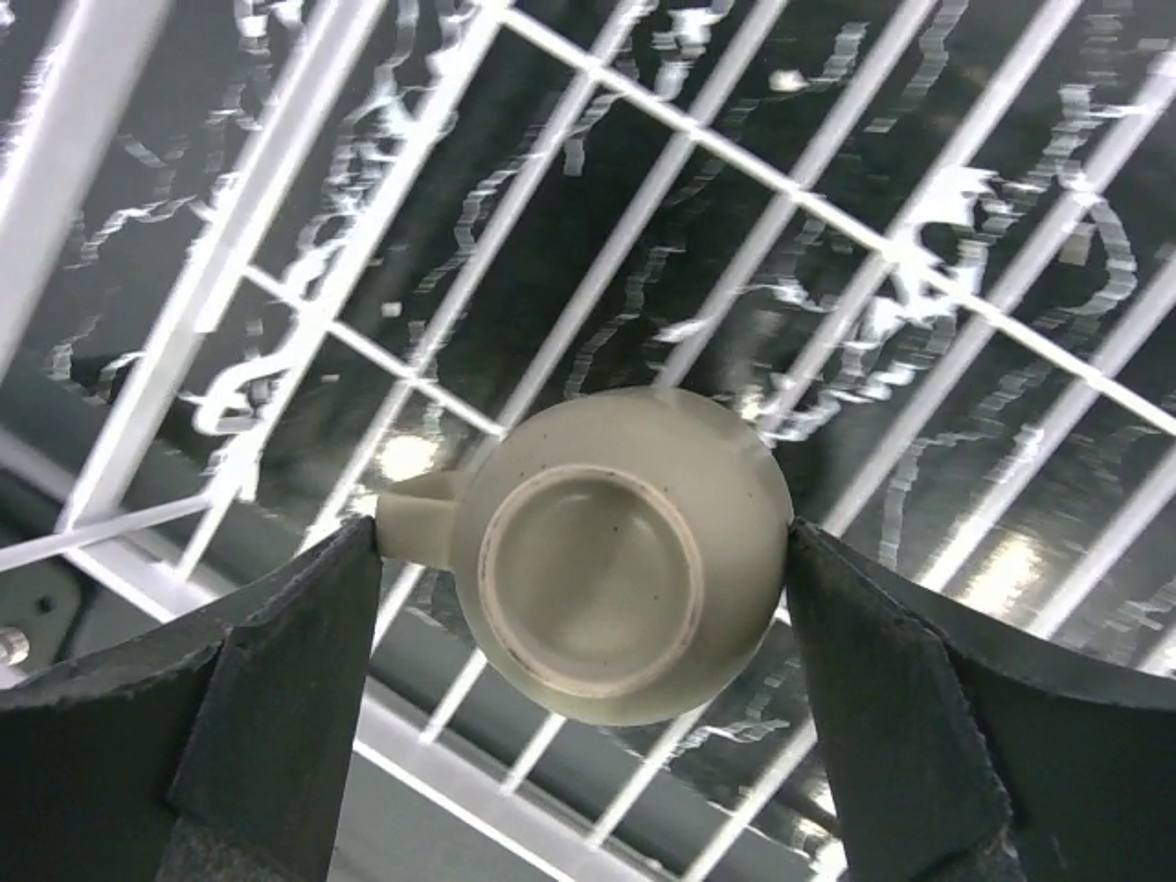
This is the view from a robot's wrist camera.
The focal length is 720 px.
How wide is the beige mug at [614, 542] from the gripper's point of view?
~3 in
the depth at the beige mug at [614, 542]?
~5 in
Please tell me the depth of the dish rack at [46, 175] as seen from the camera.
~5 in
What is the distance between the dish rack at [46, 175] and the beige mug at [614, 542], measured point to point?
~4 in
